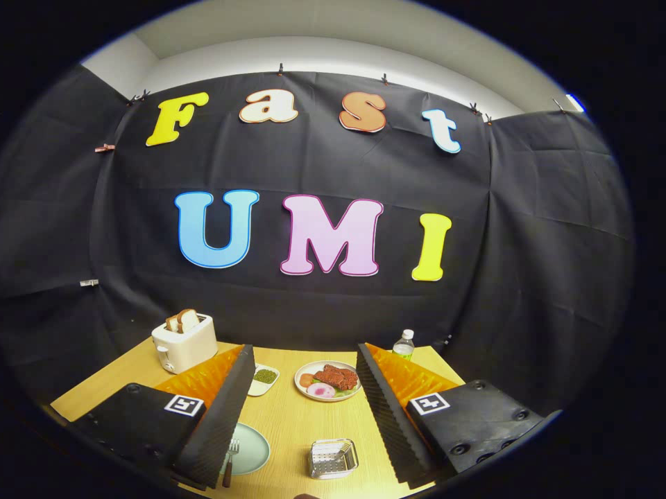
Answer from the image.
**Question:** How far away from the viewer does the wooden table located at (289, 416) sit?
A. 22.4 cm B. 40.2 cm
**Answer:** B.

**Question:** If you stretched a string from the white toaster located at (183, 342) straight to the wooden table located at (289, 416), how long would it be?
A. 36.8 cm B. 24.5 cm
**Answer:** A.

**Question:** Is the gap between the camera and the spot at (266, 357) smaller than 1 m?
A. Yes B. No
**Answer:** A.

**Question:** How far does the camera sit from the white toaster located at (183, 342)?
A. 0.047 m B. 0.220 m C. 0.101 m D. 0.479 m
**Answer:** D.

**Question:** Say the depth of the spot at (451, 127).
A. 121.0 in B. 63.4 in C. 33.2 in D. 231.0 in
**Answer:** C.

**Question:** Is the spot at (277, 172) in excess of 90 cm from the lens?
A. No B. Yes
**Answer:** A.

